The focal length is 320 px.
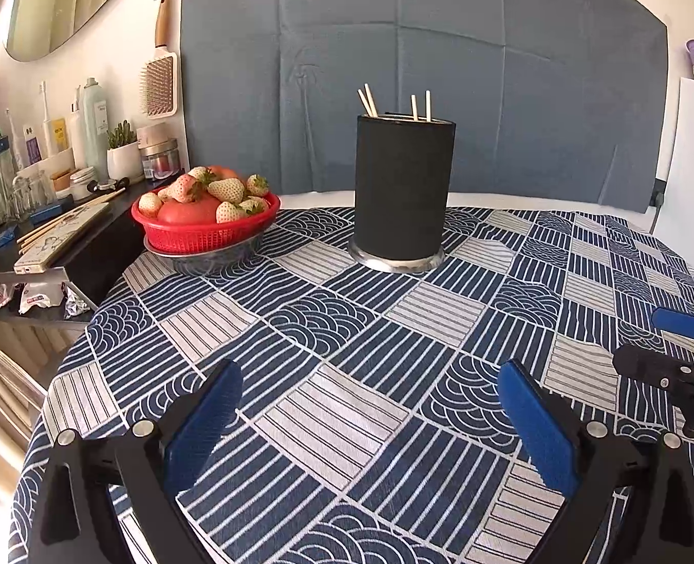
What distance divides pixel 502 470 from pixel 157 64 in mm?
682

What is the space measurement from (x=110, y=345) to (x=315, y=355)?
0.196 meters

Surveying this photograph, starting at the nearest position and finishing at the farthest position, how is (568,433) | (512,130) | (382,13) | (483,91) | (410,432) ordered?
(568,433) → (410,432) → (382,13) → (483,91) → (512,130)

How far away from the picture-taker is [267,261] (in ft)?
1.156

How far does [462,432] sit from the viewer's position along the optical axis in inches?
6.94

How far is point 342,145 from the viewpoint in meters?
0.509

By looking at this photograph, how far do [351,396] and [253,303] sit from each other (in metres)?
0.136

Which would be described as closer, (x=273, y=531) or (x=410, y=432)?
(x=273, y=531)

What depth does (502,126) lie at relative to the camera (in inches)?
19.29

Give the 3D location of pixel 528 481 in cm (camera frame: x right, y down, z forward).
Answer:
(10.7, 12.2, 13.9)

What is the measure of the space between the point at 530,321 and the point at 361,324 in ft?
0.535

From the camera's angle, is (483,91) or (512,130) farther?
(512,130)

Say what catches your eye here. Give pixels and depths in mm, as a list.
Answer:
- black holder (404, 191): 298 mm
- table (348, 349): 243 mm
- fruit basket (205, 231): 274 mm

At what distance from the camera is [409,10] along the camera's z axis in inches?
14.67

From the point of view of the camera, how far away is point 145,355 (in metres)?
0.225

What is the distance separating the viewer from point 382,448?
0.561 ft

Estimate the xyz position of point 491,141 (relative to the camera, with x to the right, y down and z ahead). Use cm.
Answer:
(26.8, -26.4, 50.7)

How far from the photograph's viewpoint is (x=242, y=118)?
471 millimetres
